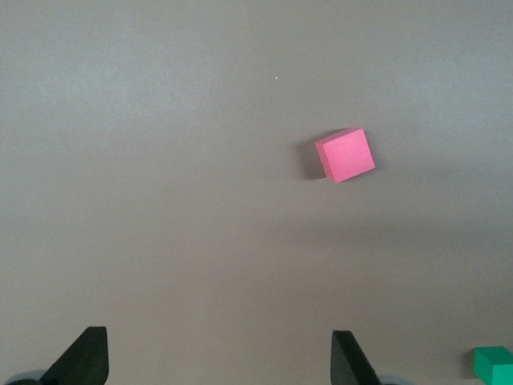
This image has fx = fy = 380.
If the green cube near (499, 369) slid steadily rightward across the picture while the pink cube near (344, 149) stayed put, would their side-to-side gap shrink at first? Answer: no
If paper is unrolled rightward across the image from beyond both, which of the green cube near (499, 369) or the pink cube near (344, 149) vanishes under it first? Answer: the pink cube
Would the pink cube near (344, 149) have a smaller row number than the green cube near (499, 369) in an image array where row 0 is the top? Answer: yes
